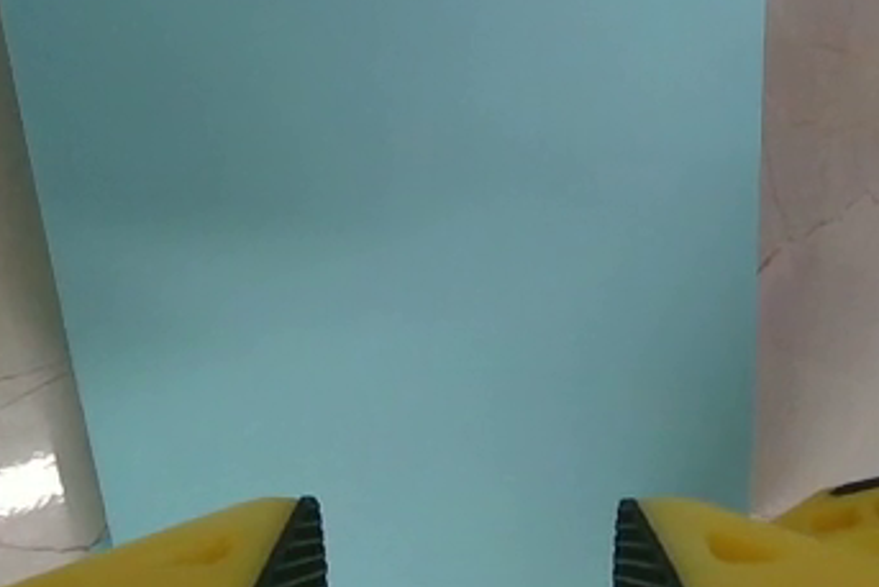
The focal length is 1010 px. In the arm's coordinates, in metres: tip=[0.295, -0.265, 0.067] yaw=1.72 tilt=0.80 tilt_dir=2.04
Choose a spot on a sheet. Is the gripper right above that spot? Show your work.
Sheet: pixel (370, 62)
Where the gripper would land: (222, 403)
Offset right in the picture ≈ 0.020 m
Offset up in the picture ≈ 0.040 m
Picture right, in the arm's axes = (cos(yaw), sin(yaw)) = (cos(1.72), sin(1.72)) = (-0.149, 0.989)
Picture up, in the arm's axes = (-sin(yaw), cos(yaw)) = (-0.989, -0.149)
Move = offset right · picture right + offset up · picture up = 0.020 · (-0.149, 0.989) + 0.040 · (-0.989, -0.149) = (-0.043, 0.014) m
Goal = tip + move = (0.295, -0.265) + (-0.043, 0.014) = (0.252, -0.251) m
Distance to move = √((-0.043)² + 0.014²) = 0.045 m
Lined up (within 0.02 m)? 0.045 ≥ 0.02, so no
